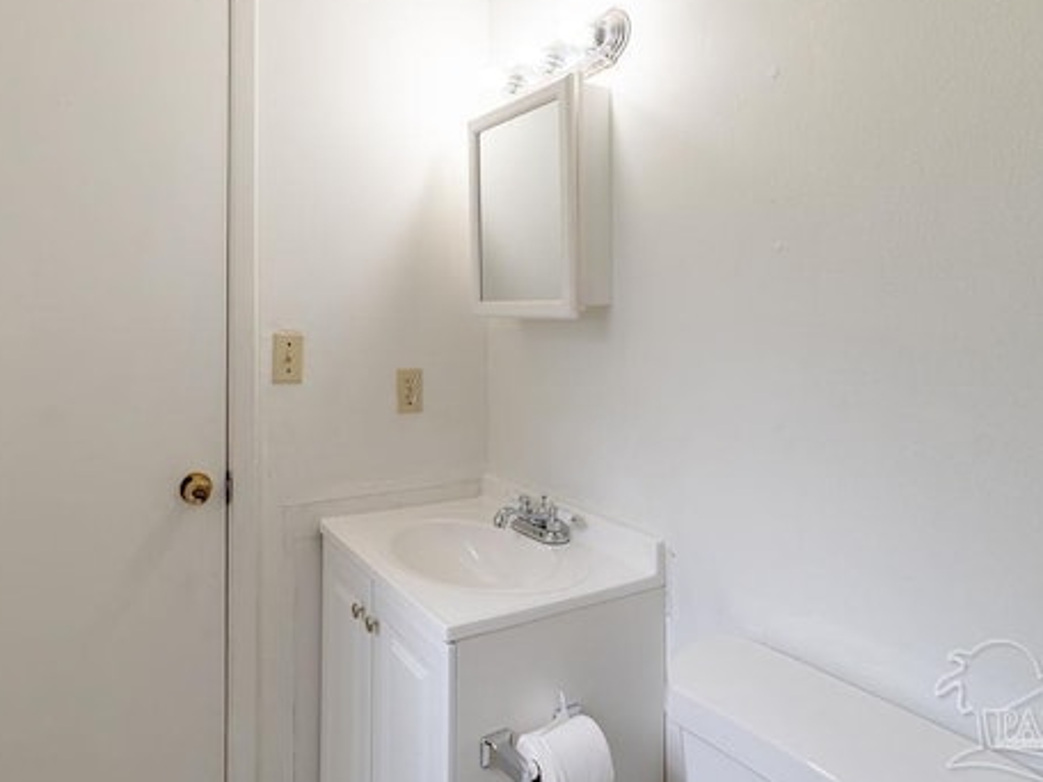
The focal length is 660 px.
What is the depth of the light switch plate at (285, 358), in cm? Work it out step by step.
Opposite edges: (287, 331), (287, 384)
True size ≈ 12.0 cm
Apparent size = 384 − 331 = 53 px
Depth = focal length × true size ÷ apparent size = 660 × 12.0 ÷ 53 = 149.4 cm
